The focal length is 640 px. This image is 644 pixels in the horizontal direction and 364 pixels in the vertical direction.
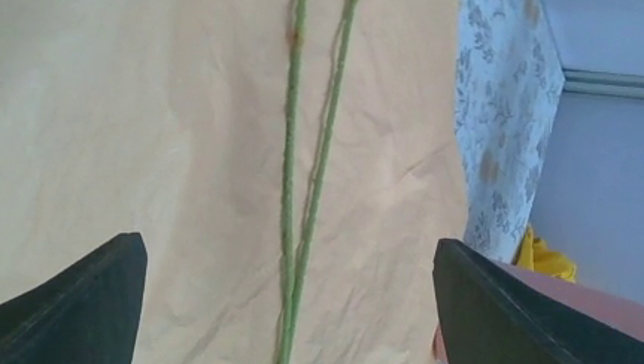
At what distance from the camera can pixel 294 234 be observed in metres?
0.405

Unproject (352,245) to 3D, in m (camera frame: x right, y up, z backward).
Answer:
(0.022, -0.046, -0.470)

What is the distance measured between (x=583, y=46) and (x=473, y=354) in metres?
0.902

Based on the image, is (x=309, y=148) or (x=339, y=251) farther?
(x=339, y=251)

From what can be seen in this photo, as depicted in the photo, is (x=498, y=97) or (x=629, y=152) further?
(x=629, y=152)

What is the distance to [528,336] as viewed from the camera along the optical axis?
0.089 meters

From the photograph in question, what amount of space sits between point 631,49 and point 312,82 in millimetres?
682

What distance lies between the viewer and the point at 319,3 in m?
0.382

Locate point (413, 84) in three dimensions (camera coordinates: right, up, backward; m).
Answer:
(0.073, 0.078, -0.512)

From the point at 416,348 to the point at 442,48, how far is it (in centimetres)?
25.1

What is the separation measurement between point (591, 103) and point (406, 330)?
25.77 inches

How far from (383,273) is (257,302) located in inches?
5.80

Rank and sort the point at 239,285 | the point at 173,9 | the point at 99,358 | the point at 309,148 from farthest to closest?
the point at 309,148, the point at 239,285, the point at 173,9, the point at 99,358

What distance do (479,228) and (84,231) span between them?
545 millimetres

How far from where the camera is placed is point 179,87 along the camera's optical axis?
0.296 m

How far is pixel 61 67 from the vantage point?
24.2 centimetres

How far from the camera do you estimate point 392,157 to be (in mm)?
500

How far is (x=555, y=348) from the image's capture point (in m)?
0.082

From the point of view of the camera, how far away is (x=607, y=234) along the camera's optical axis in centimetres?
93.4

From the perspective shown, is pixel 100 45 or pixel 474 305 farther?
pixel 100 45

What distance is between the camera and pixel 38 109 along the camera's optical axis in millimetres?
237

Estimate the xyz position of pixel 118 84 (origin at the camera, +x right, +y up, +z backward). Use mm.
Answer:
(-86, 41, -266)

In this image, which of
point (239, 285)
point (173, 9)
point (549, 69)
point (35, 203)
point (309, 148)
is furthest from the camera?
point (549, 69)
